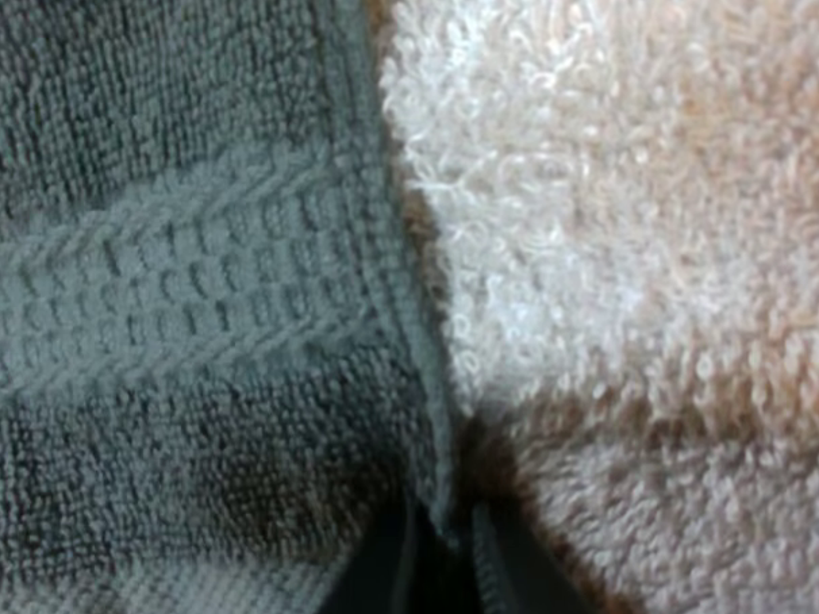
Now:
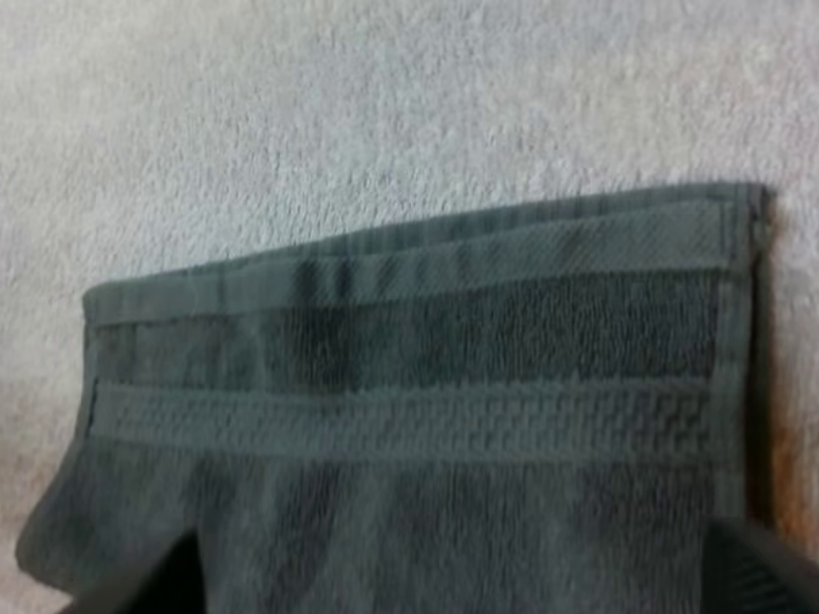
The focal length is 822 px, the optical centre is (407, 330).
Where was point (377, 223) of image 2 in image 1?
out of view
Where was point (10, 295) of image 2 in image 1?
out of view
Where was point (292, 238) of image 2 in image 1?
out of view
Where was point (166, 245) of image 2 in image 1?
out of view
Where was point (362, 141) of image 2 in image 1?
out of view
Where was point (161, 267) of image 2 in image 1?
out of view
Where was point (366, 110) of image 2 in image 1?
out of view
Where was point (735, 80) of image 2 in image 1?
out of view
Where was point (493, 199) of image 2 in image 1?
out of view
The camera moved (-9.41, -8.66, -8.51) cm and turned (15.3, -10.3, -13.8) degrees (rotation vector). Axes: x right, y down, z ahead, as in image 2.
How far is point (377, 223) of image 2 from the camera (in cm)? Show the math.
Match in image 1: out of view, so can't triangulate
Estimated depth ≈ 28.4 cm
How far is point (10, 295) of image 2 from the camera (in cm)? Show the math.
Match in image 1: out of view, so can't triangulate
Estimated depth ≈ 41.1 cm
